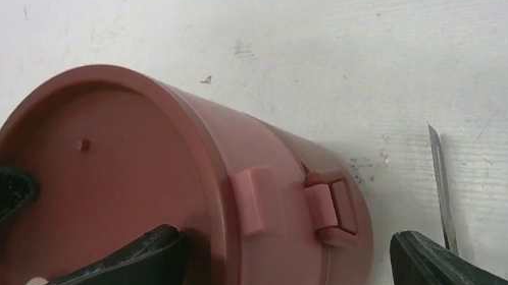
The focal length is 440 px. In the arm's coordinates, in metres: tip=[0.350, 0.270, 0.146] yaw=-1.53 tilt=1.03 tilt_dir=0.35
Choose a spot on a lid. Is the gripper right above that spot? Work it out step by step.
Lid: at (101, 132)
Spot straight below the gripper: (288, 236)
Offset right in the picture ≈ -0.074 m
Offset up in the picture ≈ 0.040 m
Picture right, in the arm's axes = (cos(yaw), sin(yaw)) = (cos(-1.53), sin(-1.53)) = (0.041, -0.999)
Picture up, in the arm's axes = (-sin(yaw), cos(yaw)) = (0.999, 0.041)
Move = offset right * picture right + offset up * picture up = -0.074 * (0.041, -0.999) + 0.040 * (0.999, 0.041) = (0.037, 0.076) m
Goal = tip + move = (0.350, 0.270) + (0.037, 0.076) = (0.387, 0.346) m
Distance to move = sqrt(0.037^2 + 0.076^2) = 0.085 m
Lined up (within 0.02 m)? 0.085 >= 0.02, so no
